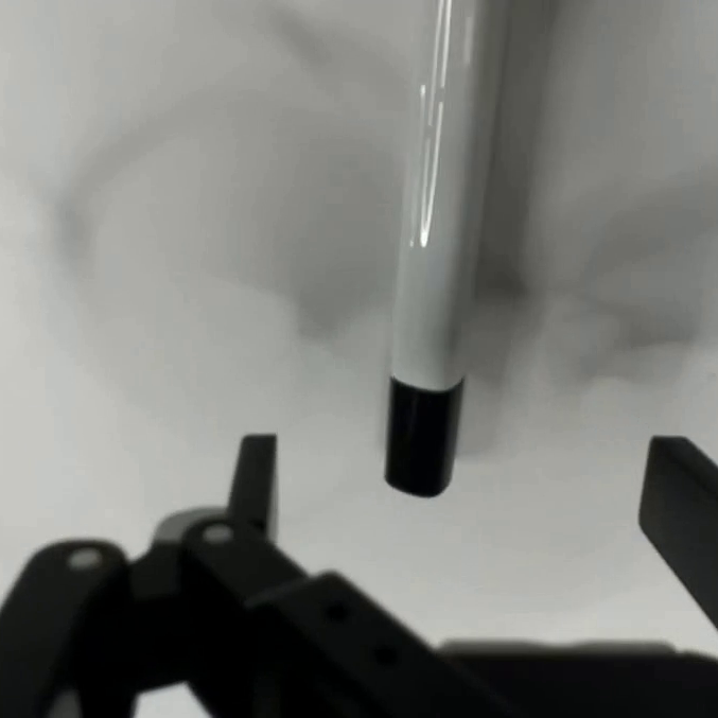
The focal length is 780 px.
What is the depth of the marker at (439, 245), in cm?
18.2
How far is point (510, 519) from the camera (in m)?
0.228
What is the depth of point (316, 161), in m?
0.182
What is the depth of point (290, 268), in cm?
19.8
